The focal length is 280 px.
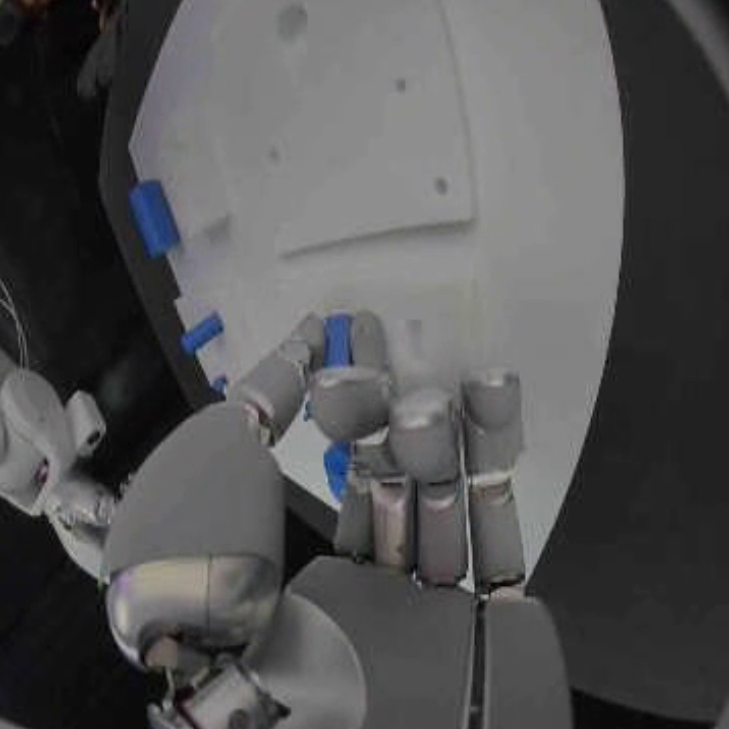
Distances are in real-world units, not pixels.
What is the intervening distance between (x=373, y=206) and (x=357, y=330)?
4.2 cm

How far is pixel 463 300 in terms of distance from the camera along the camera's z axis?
0.332 feet

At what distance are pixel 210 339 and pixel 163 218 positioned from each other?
0.355ft

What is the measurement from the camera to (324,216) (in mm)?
118

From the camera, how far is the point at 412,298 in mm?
113

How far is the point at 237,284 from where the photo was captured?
19.2 cm

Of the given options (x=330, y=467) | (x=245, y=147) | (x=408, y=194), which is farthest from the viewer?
(x=330, y=467)

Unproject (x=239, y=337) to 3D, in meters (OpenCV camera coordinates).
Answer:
(-0.102, -0.020, 0.211)

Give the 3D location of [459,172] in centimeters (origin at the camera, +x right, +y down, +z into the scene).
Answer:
(3.1, -5.0, 8.1)

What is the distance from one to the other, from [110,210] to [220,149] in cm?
46.8

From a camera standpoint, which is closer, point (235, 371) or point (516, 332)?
point (516, 332)

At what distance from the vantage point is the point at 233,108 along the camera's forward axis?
12.0 cm

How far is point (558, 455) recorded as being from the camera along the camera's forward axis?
10.5 centimetres

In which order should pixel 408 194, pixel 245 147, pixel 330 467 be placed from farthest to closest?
pixel 330 467, pixel 245 147, pixel 408 194

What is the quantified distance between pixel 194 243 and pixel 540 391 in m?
0.262

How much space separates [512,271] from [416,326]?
43mm

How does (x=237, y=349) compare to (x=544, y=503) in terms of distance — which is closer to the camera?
(x=544, y=503)

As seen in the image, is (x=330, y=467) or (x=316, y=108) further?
(x=330, y=467)

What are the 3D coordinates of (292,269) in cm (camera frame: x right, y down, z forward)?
(-4.0, -4.4, 15.1)

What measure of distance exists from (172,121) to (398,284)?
0.517ft

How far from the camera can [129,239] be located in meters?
0.352

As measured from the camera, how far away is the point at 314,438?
0.228 m

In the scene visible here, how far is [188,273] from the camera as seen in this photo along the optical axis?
243mm
